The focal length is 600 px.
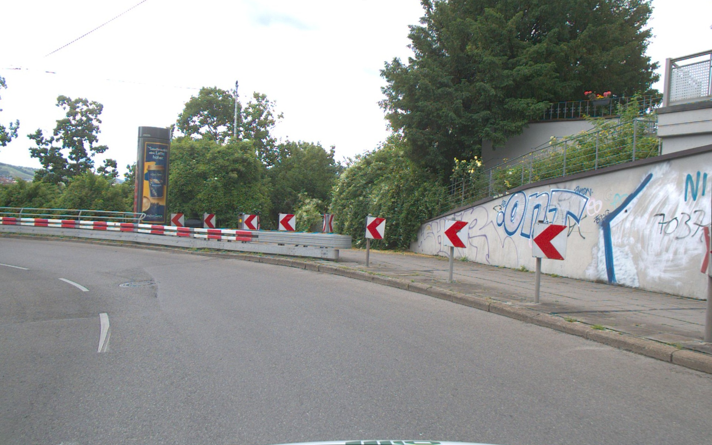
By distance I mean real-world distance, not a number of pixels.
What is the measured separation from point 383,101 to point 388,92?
75 cm

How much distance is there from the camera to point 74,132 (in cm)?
4000

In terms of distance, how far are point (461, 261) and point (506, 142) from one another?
15.7ft

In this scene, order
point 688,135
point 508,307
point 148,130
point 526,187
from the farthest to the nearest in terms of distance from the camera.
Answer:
1. point 148,130
2. point 526,187
3. point 688,135
4. point 508,307

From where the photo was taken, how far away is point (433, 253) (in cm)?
1975

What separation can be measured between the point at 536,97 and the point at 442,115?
3.32 meters

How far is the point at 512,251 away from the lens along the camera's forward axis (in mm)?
15661

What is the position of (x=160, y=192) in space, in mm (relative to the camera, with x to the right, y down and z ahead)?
(-9121, -1140, 27095)

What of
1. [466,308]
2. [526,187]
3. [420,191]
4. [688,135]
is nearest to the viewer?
[466,308]

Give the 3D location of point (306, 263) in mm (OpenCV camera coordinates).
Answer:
(-1447, 1110, 15729)

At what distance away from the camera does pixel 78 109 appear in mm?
38398

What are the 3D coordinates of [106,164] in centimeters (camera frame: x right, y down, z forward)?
(-1749, -352, 4097)

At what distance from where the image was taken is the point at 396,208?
20.7m

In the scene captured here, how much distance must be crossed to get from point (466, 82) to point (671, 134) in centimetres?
798

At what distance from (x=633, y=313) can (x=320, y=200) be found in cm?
2834

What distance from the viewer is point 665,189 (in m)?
11.4

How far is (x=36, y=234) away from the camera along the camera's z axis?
89.8ft

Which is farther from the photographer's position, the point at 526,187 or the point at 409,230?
the point at 409,230

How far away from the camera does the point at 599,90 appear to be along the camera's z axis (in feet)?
71.6

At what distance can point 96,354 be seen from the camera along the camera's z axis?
273 inches

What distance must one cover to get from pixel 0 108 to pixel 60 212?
31.4ft

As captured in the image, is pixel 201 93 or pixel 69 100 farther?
pixel 201 93

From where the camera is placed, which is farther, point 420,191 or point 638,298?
point 420,191
